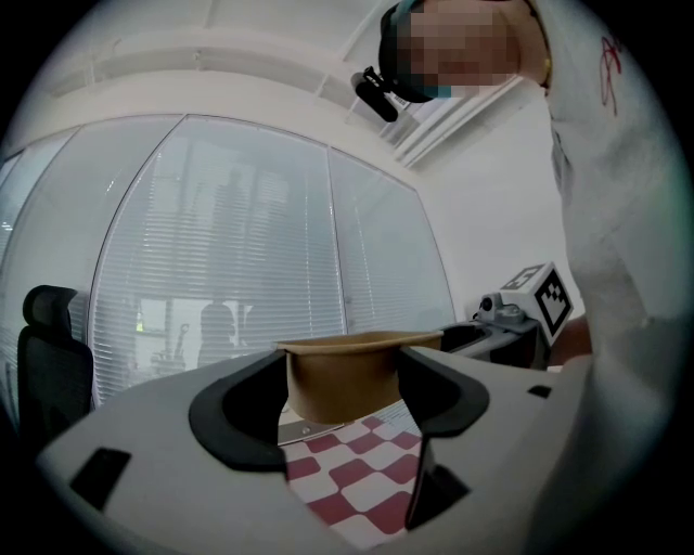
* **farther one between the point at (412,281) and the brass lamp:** Brass lamp not found.
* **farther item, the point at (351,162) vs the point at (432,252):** point at (432,252)
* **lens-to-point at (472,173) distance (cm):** 132.9
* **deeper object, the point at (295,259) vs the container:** point at (295,259)
